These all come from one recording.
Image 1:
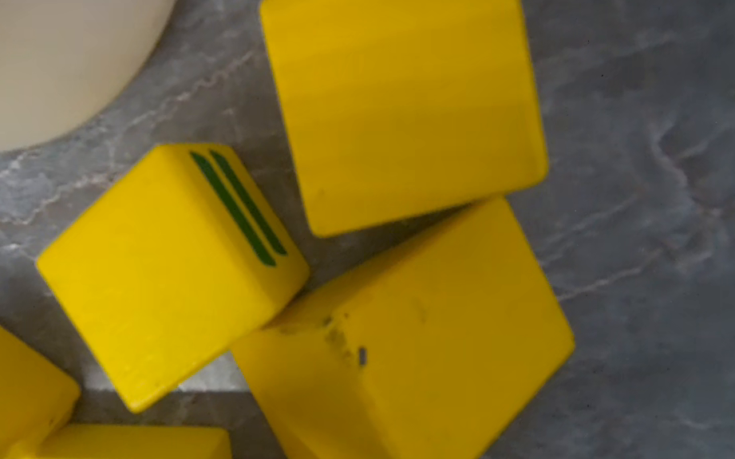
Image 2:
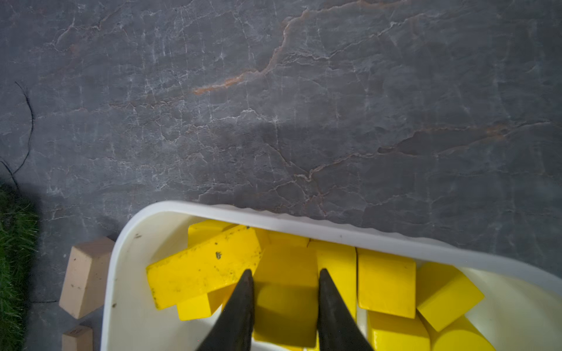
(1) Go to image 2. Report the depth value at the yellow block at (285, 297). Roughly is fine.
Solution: Maybe 3 inches.
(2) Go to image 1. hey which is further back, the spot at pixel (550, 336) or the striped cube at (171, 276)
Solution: The more distant is the spot at pixel (550, 336).
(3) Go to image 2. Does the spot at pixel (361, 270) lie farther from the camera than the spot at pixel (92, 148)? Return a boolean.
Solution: False
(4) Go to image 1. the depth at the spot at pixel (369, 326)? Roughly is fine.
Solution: Around 3 inches.
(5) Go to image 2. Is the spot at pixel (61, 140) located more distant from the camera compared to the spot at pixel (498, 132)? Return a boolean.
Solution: True
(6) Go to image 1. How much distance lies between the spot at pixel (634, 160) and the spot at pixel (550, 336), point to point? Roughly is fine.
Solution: Straight line: 1 inch.
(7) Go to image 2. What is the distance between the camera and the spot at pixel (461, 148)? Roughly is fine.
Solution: Close to 5 inches.
